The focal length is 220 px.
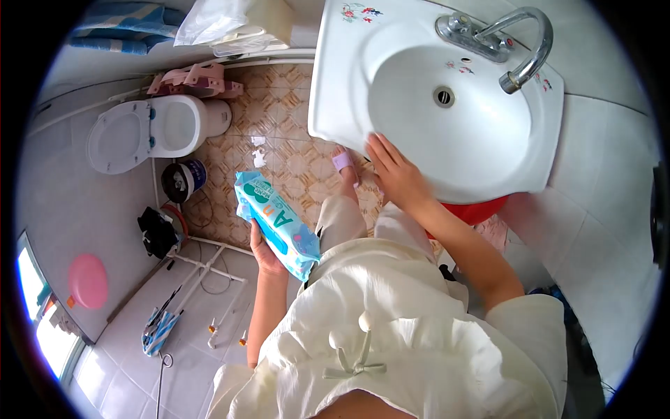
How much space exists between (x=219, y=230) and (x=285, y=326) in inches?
61.77

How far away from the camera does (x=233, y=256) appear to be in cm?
146.4

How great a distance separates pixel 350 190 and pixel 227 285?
1020 mm

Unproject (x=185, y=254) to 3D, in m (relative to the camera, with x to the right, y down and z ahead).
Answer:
(-1.215, 0.301, 1.339)

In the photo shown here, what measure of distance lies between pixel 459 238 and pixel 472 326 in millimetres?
214

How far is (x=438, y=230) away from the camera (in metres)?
0.371

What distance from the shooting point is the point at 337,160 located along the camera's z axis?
3.679 ft

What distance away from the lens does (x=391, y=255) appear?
0.401 m

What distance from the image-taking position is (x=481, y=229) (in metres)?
1.310

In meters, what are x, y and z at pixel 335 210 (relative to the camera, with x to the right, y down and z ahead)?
(-0.019, -0.022, 0.771)

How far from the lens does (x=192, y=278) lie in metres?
1.198

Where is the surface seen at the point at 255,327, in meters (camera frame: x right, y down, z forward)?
(-0.166, 0.215, 0.351)

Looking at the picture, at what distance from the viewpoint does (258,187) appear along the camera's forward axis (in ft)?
1.011

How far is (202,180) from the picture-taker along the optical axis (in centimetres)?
124.8

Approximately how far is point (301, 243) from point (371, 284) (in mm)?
114

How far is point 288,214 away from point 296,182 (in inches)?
40.19

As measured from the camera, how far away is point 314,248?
12.33 inches
